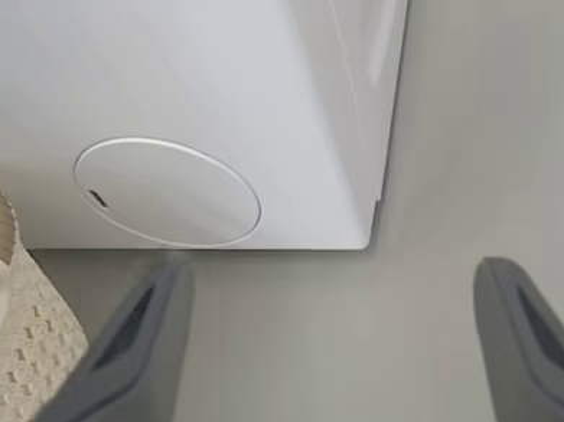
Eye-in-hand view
Seen from the camera, the spot at pixel (x=290, y=141) lies at a depth of 13.7 inches.
The Euclidean distance from the spot at pixel (x=476, y=127) to the spot at pixel (x=71, y=285) measures 11.9 inches.
Of the spot at pixel (x=447, y=360) and the spot at pixel (x=476, y=127), the camera is farther from the spot at pixel (x=476, y=127).
The camera is separated from the spot at pixel (x=221, y=180) by 15.3 inches.
